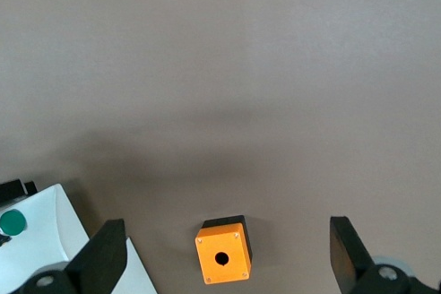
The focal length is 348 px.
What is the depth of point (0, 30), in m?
0.604
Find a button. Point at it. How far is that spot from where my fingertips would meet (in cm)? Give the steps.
Where the fingertips would meet: at (228, 223), depth ≈ 16.4 cm
Button: at (13, 221), depth ≈ 52.0 cm
Forward = object depth - fingertip depth = 52.0 - 16.4 = 35.6 cm
Right of the fingertips ≈ -35.0 cm
Down from the fingertips ≈ 12.8 cm
Straight-line distance = √(forward² + right² + down²) = √(35.6² + (-35.0)² + 12.8²) = 51.5 cm
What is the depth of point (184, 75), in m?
0.576
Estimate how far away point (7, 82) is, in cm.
61.3
